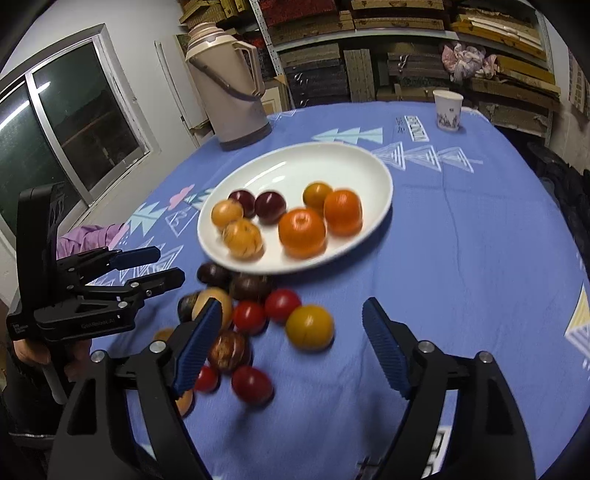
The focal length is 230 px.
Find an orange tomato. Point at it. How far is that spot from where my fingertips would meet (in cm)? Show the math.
Where the fingertips would meet: at (293, 306), depth ≈ 12.9 cm
Orange tomato: at (302, 229), depth ≈ 21.0 cm
Forward = object depth - fingertip depth = 21.0 - 12.9 = 8.1 cm
Right of the fingertips ≈ 0.9 cm
Down from the fingertips ≈ -5.0 cm
Distance = sqrt(forward^2 + right^2 + down^2) = sqrt(8.1^2 + 0.9^2 + (-5.0)^2) = 9.6 cm
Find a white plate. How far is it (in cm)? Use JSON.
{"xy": [285, 170], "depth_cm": 36.4}
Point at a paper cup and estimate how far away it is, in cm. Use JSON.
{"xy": [449, 102], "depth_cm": 31.4}
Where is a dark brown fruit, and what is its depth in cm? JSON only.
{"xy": [230, 350], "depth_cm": 16.9}
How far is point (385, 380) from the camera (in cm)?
13.7
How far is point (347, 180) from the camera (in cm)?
30.5
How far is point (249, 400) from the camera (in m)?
0.14
